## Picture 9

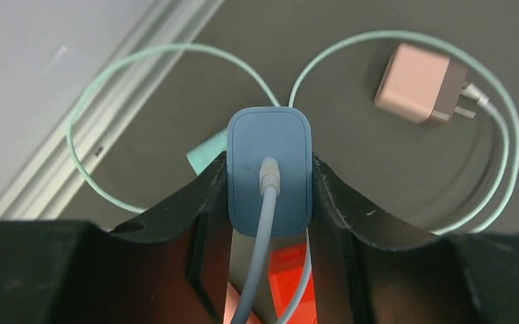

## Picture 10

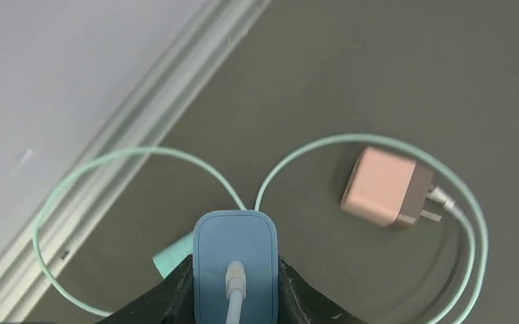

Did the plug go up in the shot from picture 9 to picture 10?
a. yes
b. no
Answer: b
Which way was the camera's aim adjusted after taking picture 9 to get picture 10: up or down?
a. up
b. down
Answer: a
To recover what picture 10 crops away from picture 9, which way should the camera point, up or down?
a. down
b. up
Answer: a
